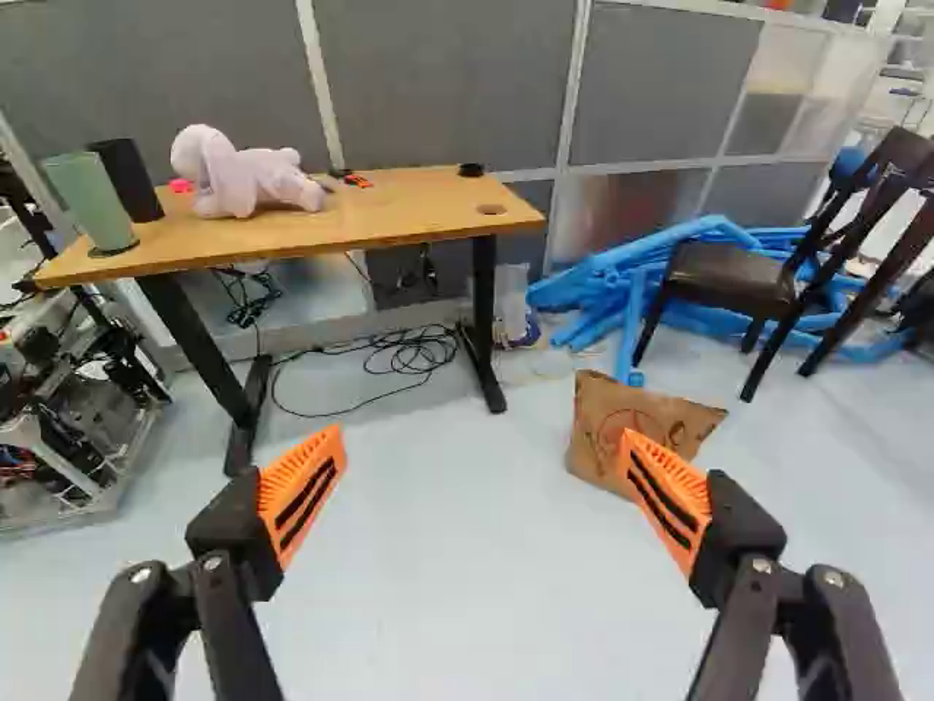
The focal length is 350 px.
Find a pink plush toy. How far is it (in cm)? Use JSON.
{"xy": [241, 180], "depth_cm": 76.0}
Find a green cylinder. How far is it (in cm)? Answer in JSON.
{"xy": [91, 200], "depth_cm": 65.8}
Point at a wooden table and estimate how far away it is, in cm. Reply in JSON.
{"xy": [394, 219], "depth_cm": 83.1}
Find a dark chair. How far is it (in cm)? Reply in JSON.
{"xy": [730, 278], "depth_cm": 121.9}
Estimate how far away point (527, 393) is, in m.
1.398
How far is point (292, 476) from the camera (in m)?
0.138
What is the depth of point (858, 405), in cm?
136.6
